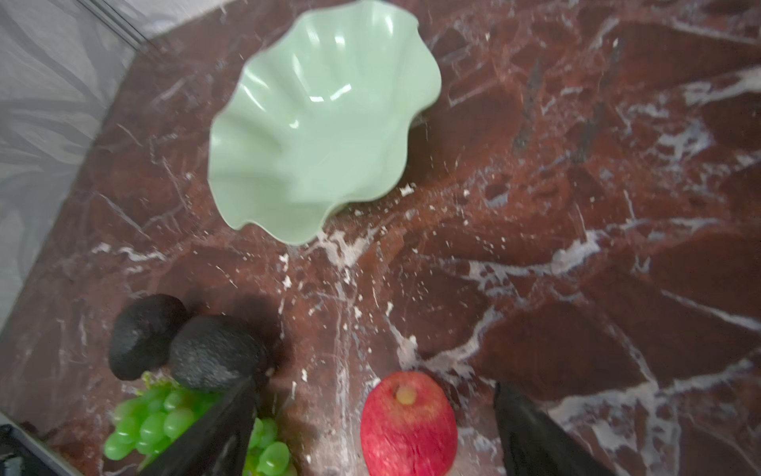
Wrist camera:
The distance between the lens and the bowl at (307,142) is 0.302 m.
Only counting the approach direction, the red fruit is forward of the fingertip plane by 0.023 m.
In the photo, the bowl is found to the left of the gripper.
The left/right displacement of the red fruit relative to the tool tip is 0.021 m to the right.
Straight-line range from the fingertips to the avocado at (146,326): 0.270 m.
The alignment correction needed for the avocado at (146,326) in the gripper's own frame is 0.213 m to the left and 0.098 m down.
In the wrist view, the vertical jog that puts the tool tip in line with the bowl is 0.042 m up.
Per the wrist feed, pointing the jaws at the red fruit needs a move down.
